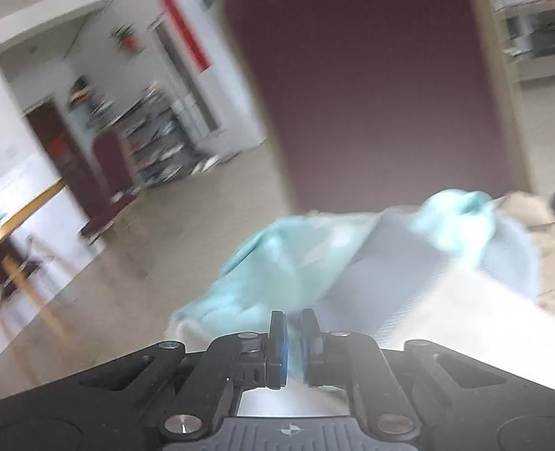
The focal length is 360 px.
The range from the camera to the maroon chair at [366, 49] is 36.0 cm.
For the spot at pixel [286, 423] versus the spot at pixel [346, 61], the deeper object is the spot at pixel [346, 61].
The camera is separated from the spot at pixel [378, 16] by 33.2 cm.
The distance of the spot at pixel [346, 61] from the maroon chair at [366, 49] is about 2.9 cm.
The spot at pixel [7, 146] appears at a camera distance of 246.9 cm.
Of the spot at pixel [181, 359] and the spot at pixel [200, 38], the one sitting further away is the spot at pixel [200, 38].
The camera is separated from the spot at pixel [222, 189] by 287.3 cm.
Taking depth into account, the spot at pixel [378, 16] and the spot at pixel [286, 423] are 39.3 cm apart.
